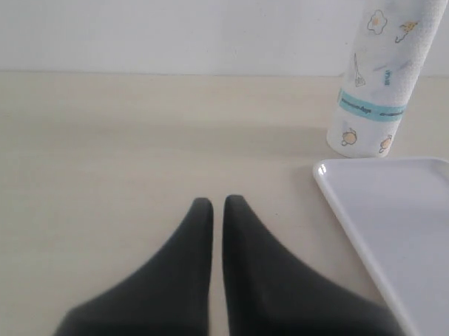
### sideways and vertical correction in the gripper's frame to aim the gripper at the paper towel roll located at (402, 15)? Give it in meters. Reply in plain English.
In the gripper frame, pointing the fingers straight at the paper towel roll located at (402, 15) calls for a shift of 0.189 meters to the right and 0.062 meters up.

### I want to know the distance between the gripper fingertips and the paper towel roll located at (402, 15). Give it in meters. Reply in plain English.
From the end effector fingertips to the paper towel roll it is 0.362 meters.

